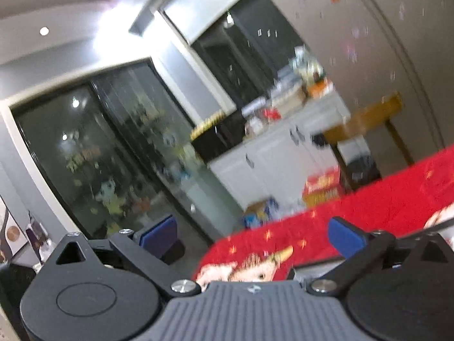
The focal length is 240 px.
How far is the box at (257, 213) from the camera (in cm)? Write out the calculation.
Actual size ~ 35.2 cm
Endpoints: (243, 219), (278, 207)
Size in the image = sqrt((278 - 243)**2 + (219 - 207)**2) = 37 px
Distance from the camera = focal length * actual size / size in the image = 240 * 35.2 / 37 = 228.3 cm
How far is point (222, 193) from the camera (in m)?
2.449
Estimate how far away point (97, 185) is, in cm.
146.3
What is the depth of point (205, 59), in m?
2.291
